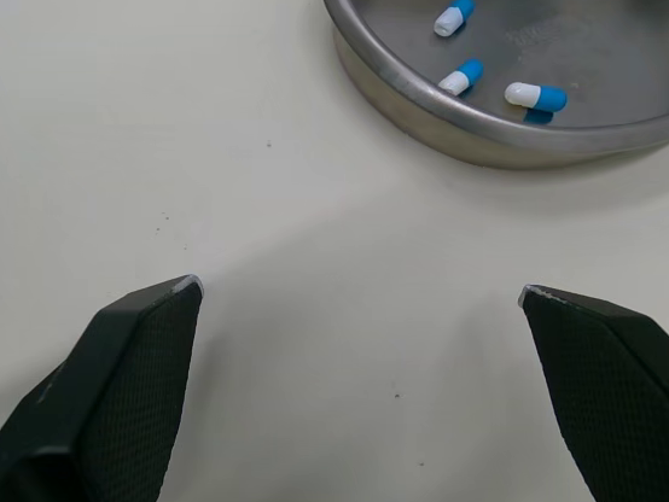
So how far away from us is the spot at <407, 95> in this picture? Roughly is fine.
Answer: 13 cm
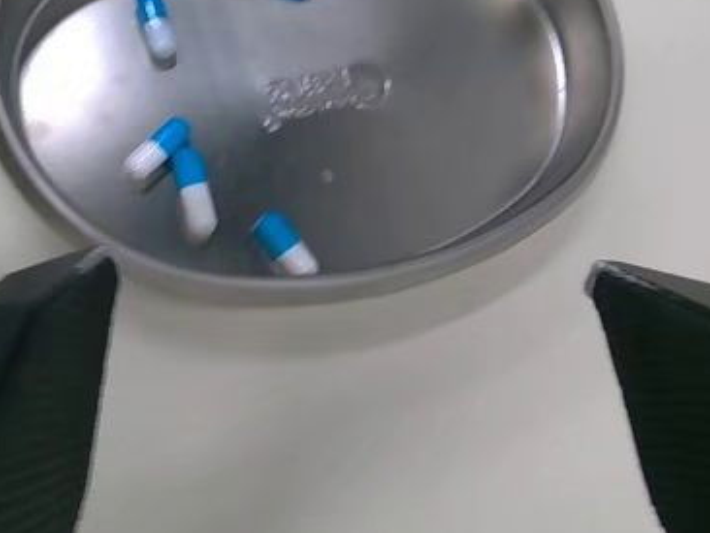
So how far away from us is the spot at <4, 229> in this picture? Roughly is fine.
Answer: 18 cm
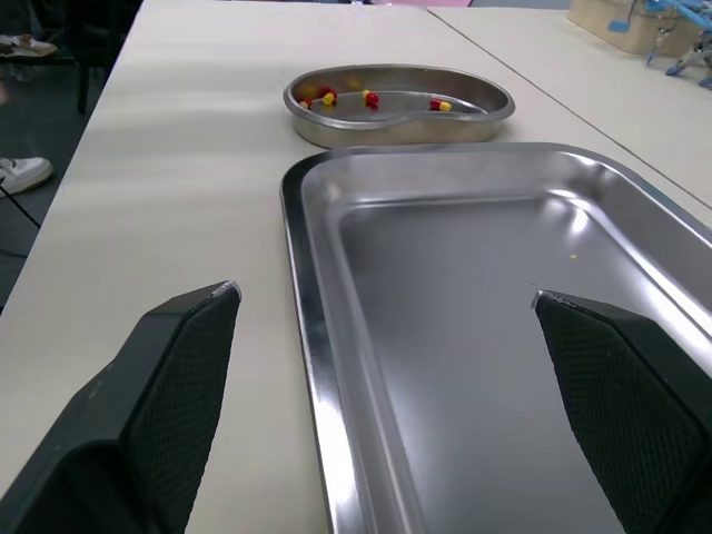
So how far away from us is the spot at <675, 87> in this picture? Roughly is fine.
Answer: 46 cm
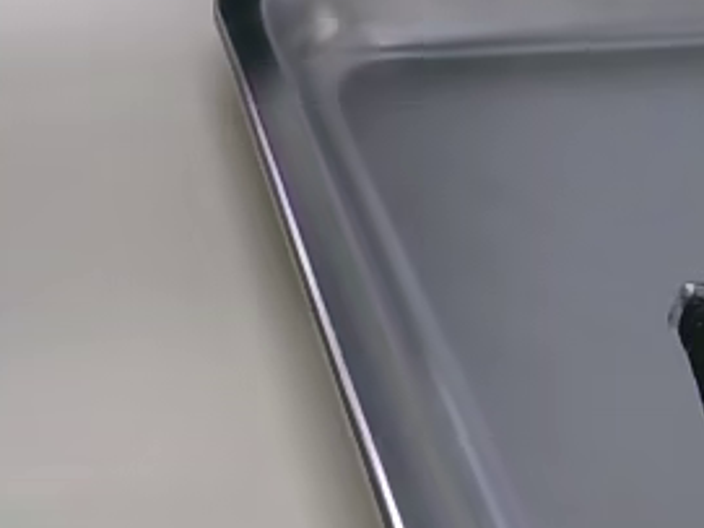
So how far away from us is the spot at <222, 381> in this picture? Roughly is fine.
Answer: 18 cm
